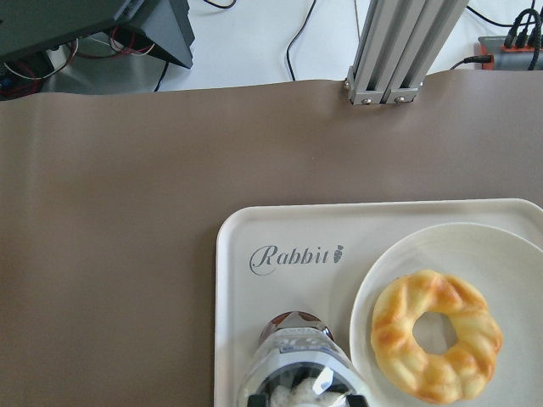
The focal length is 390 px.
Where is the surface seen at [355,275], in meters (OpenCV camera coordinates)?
(0.075, 0.066, 0.357)

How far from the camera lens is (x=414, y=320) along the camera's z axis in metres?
0.324

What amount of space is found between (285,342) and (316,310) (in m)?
0.122

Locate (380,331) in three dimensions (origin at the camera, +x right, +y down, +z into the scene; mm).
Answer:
(88, 106, 320)

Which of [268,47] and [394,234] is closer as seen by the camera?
[394,234]

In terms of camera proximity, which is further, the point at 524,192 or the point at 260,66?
the point at 260,66

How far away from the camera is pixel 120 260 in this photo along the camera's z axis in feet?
1.217

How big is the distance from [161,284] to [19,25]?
31.6 cm

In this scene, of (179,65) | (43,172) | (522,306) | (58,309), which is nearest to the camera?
(522,306)

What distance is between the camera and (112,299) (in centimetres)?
36.2

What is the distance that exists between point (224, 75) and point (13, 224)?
31.0cm

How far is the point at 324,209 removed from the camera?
36.9cm

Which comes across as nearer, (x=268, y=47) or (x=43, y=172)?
(x=43, y=172)

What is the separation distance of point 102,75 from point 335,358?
19.57 inches

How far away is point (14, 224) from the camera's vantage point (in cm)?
38.5

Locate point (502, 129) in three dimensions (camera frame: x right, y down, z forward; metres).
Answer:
(0.228, -0.072, 0.387)

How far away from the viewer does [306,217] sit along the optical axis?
371mm

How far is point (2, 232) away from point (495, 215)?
47.2 cm

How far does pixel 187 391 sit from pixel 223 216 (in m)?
0.157

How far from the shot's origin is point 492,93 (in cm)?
39.7

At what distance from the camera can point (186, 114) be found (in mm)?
407

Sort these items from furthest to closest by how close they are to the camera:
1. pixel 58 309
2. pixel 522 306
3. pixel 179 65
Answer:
pixel 179 65
pixel 58 309
pixel 522 306

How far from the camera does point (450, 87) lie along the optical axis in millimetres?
399
